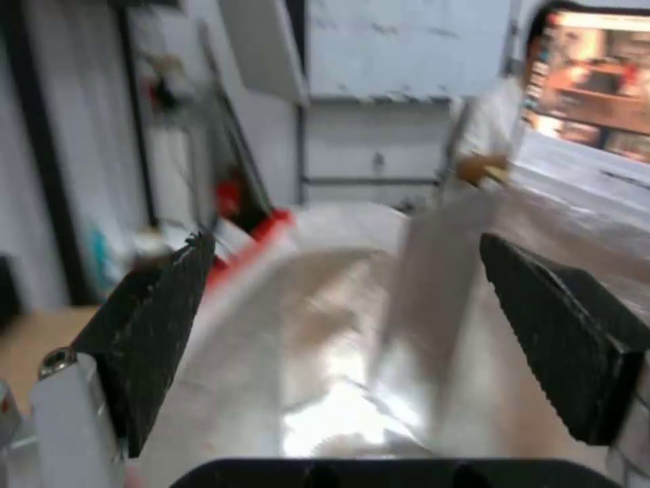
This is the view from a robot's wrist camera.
1. distance camera point (208, 198)
Measure in mm. Answer in JSON.
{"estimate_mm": 2075}
2. What depth would a depth sensor at the camera report for point (40, 152) (mm)? Answer in JSON.
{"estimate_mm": 639}
3. Tell me which of point (40, 173) and point (118, 210) is more distant from the lens. Answer in JSON.
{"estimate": "point (118, 210)"}
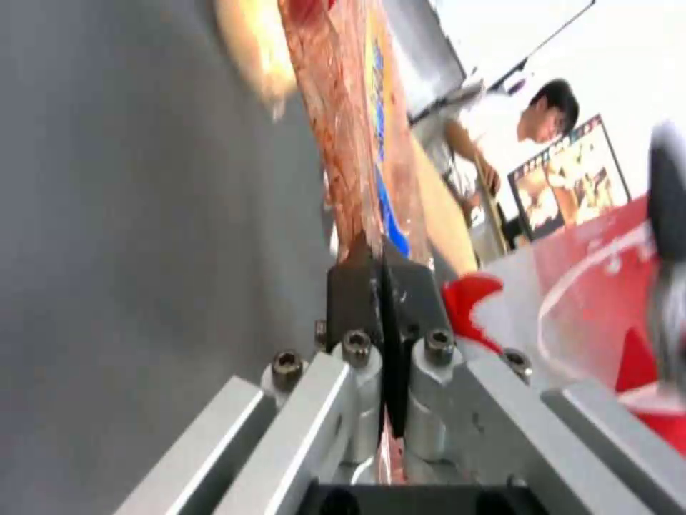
4. distance camera point (113, 404)
Measure in mm. Answer in JSON.
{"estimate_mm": 126}
5. What depth would a depth sensor at the camera report for point (280, 65) (mm)? Answer in JSON.
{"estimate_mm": 256}
6. Tell me which of point (559, 86) and point (545, 375) is more distant from the lens. Answer in JSON.
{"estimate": "point (559, 86)"}
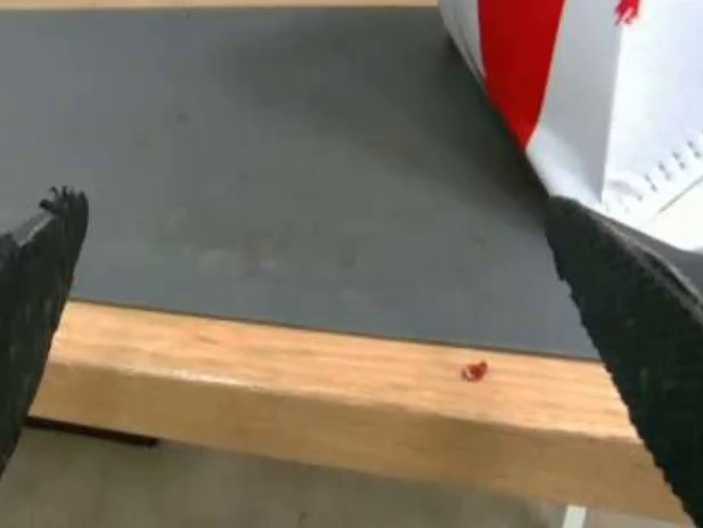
7. distance camera point (285, 71)
Measure in mm. Answer in JSON.
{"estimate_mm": 408}
8. What depth would a depth sensor at the camera report for point (303, 451) (mm)? Answer in JSON.
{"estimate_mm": 195}
9. Tell me which of point (555, 383) and point (700, 355) is more distant from the lens. Answer in JSON.
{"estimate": "point (555, 383)"}
